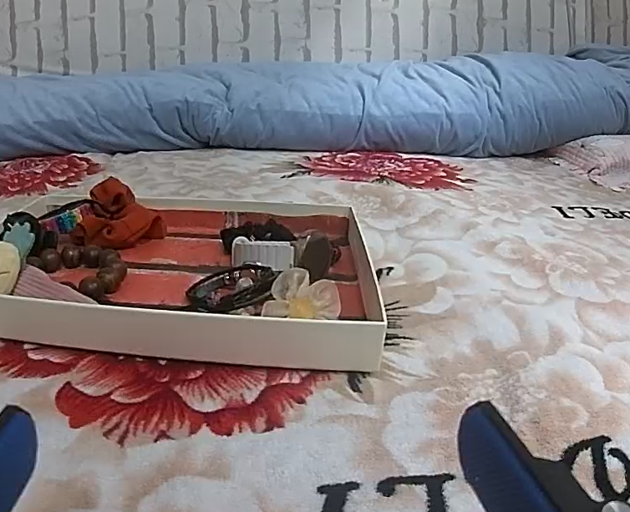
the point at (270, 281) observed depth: 35.8 centimeters
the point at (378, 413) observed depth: 27.5 centimeters
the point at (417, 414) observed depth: 27.3 centimeters
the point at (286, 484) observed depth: 22.1 centimeters
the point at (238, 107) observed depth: 89.8 centimeters
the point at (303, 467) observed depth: 23.2 centimeters
